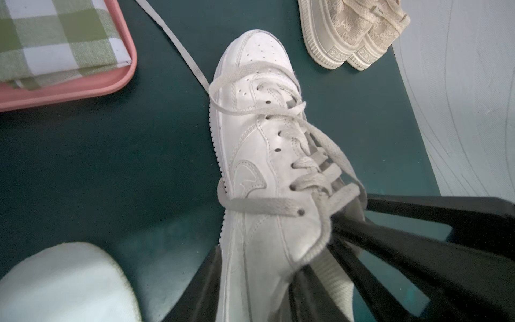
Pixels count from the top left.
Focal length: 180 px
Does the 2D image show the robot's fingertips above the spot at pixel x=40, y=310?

yes

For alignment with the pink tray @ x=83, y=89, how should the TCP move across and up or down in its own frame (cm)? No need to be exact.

12 centimeters left / 7 centimeters up

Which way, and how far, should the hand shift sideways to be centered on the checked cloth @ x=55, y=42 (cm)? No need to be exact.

14 centimeters left

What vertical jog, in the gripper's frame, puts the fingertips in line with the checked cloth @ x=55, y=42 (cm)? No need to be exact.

10 centimeters up

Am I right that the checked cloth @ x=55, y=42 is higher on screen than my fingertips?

yes

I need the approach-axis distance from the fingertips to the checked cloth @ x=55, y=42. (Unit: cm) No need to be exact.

8 centimeters

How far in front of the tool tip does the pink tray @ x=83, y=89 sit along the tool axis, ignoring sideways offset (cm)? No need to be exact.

7 centimeters

